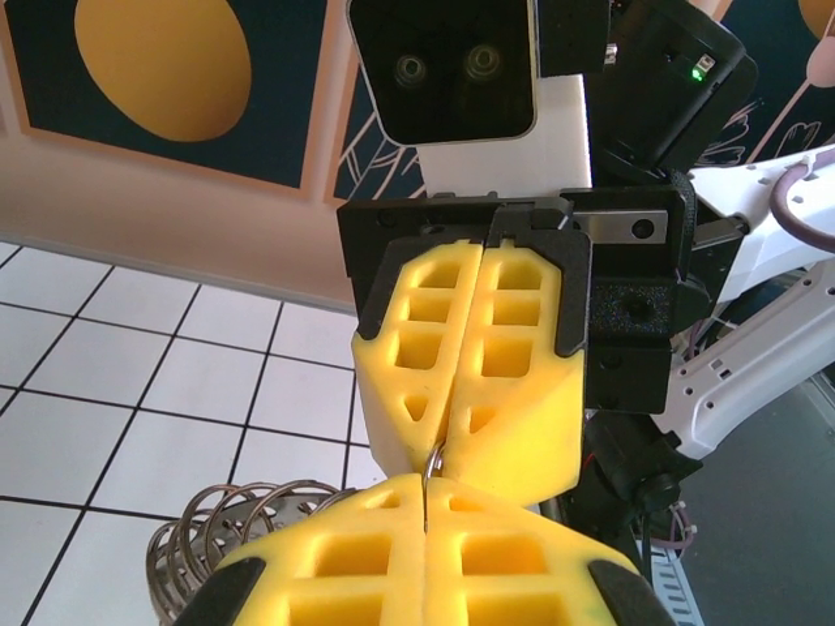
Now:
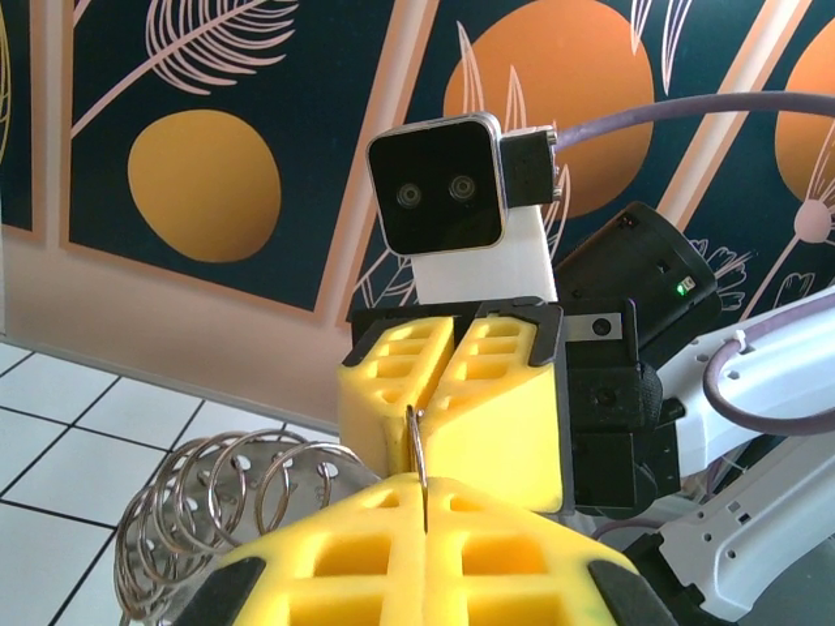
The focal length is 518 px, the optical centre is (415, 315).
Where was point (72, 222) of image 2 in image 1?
[28, 104]
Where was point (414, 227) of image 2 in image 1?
moved
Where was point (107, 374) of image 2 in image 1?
[100, 264]
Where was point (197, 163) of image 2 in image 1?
[152, 28]
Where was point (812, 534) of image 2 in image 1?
[776, 382]
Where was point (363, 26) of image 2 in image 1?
out of view
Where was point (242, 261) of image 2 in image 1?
[218, 138]
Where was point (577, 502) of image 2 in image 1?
moved
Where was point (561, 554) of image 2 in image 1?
on the gripper
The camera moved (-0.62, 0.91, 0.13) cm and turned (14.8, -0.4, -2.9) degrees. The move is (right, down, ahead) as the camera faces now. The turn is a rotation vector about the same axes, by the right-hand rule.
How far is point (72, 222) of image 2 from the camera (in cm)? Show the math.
Match in image 1: (28, 104)
Lens distortion: small
Without the rotation = (28, 104) rotated by (-14.8, 0.4, 2.9) degrees = (68, 231)
Parallax in y = 231 - 222 = 9 px, too small to triangulate
Depth by eye ≈ 61.5 cm
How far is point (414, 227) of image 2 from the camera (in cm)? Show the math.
Match in image 1: it moved, so can't triangulate
Depth by eye ≈ 17.9 cm
